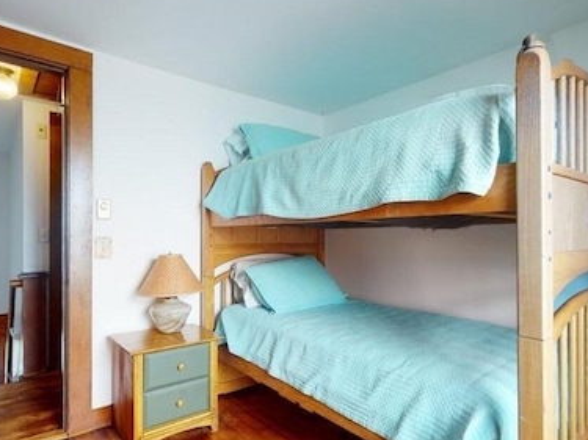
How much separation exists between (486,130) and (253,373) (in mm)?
1694

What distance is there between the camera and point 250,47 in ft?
6.90

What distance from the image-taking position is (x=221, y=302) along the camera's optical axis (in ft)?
8.37

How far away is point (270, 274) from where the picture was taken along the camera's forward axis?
2382 millimetres

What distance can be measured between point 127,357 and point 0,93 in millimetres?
1948

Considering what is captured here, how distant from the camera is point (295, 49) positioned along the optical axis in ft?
6.93

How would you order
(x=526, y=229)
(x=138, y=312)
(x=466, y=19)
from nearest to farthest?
(x=526, y=229)
(x=466, y=19)
(x=138, y=312)

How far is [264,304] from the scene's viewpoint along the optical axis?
2.30 metres

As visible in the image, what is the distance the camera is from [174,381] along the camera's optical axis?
6.28 ft

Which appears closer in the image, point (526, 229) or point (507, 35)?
point (526, 229)

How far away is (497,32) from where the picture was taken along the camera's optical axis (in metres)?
1.91

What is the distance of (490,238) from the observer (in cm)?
206

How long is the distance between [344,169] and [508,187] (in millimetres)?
623

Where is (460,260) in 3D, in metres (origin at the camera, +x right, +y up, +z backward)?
(1.00, -0.25, -2.19)

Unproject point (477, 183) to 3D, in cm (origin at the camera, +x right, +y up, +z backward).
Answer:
(52, 10, -104)

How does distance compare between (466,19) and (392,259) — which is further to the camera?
(392,259)

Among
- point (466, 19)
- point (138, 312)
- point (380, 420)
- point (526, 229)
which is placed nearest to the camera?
point (526, 229)

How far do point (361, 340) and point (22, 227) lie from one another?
3.25 meters

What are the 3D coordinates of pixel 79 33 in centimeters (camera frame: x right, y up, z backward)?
(-109, 95, -198)

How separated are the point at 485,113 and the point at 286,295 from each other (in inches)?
61.7

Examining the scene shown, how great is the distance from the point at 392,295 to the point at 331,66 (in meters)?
1.56

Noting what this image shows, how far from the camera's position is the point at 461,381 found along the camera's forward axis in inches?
45.5
